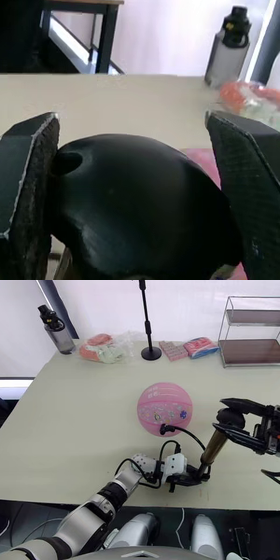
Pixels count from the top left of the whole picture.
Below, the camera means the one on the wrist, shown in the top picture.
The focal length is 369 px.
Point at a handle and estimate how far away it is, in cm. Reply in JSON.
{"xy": [139, 210], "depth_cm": 7.1}
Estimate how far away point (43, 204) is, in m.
0.08
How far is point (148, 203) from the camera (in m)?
0.07
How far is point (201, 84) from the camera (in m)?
0.95
